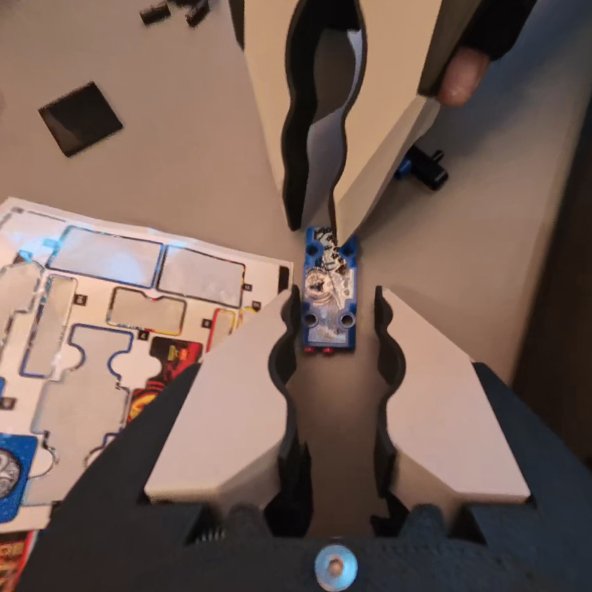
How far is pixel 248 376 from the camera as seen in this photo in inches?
3.53

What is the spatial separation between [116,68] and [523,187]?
22.4cm

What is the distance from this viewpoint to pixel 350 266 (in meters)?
0.155

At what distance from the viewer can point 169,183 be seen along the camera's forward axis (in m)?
0.188

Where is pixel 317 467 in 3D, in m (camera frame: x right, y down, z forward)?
(0.010, 0.072, 0.136)

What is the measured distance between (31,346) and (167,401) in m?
0.061

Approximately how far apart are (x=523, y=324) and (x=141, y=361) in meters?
0.157

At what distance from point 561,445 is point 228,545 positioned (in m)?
0.066

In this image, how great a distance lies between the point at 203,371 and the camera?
0.093 m

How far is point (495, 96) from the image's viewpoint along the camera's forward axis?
0.591ft

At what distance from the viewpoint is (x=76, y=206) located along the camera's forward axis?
19.0 cm

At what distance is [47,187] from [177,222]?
69 mm

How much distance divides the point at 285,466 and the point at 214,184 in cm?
15.1

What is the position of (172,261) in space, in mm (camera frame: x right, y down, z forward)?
(-46, -12, 143)

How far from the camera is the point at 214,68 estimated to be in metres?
0.207

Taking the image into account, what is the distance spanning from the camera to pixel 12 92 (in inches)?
8.52

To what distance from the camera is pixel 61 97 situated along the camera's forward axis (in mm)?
212

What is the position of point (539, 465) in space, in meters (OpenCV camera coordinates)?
(0.047, 0.033, 0.058)
